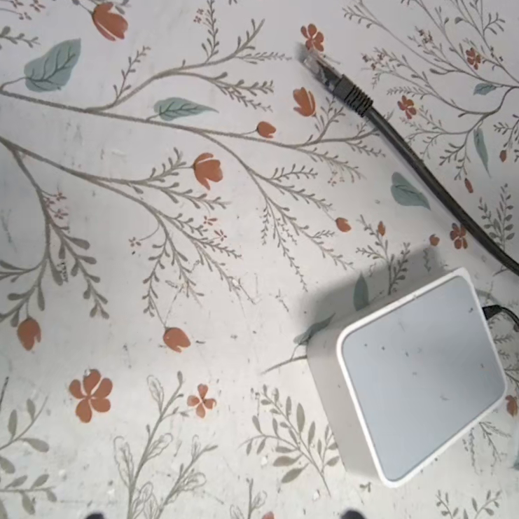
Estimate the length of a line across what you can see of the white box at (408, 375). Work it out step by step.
Physical span ≈ 7.2 cm
Edges: (379, 303), (440, 452)
Apparent span = √((440 − 379)² + (452 − 303)²) = 161 px
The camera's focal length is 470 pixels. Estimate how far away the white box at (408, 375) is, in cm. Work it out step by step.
Distance from the camera = focal length × physical span ÷ apparent span = 470 × 7.2 ÷ 161 = 21.0 cm
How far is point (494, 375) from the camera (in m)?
0.251
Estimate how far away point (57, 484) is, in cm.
16.7
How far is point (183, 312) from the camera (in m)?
0.200
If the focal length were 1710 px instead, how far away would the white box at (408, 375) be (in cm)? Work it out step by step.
Distance from the camera = focal length × physical span ÷ apparent span = 1710 × 7.2 ÷ 161 = 76.5 cm
